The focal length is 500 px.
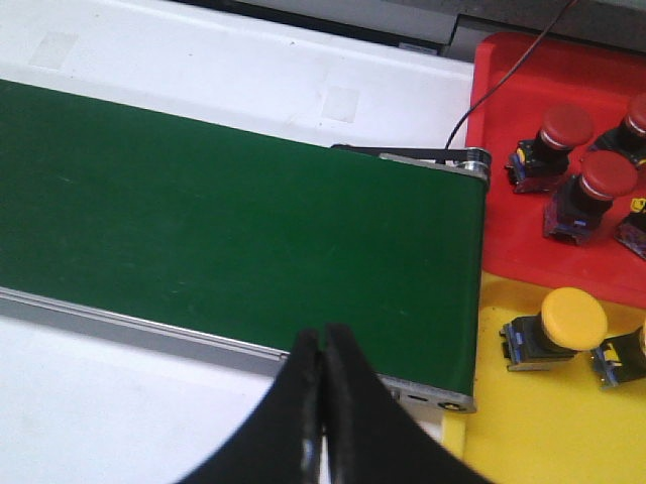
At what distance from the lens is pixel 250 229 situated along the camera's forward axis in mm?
320

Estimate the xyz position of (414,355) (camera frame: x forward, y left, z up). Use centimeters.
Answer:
(28.7, -5.4, -7.2)

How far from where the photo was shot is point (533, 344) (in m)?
0.322

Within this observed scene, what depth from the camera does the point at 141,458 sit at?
1.042 feet

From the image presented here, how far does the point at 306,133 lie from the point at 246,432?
39.3 cm

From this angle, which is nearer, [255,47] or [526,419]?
[526,419]

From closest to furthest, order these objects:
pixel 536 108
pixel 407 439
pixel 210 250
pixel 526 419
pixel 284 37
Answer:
pixel 407 439 → pixel 210 250 → pixel 526 419 → pixel 536 108 → pixel 284 37

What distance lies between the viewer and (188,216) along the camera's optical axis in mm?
322

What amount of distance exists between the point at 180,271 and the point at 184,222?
3.5cm

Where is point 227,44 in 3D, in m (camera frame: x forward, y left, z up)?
(0.495, 0.091, 0.184)

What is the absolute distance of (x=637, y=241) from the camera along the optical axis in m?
0.389

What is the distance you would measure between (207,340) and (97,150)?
15.6 cm

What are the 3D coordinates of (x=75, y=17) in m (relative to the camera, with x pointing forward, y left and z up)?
(0.504, 0.245, 0.214)

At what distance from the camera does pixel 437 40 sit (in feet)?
1.636

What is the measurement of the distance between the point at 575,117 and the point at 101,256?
1.113ft

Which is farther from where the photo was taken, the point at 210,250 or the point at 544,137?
the point at 544,137

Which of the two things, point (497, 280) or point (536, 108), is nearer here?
point (497, 280)

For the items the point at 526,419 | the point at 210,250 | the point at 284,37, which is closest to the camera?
the point at 210,250

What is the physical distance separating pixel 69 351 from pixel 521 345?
1.006 ft

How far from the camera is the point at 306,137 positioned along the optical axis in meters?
0.445

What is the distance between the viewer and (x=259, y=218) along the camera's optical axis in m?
0.324

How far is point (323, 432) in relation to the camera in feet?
0.296

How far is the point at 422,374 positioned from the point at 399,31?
35.6cm
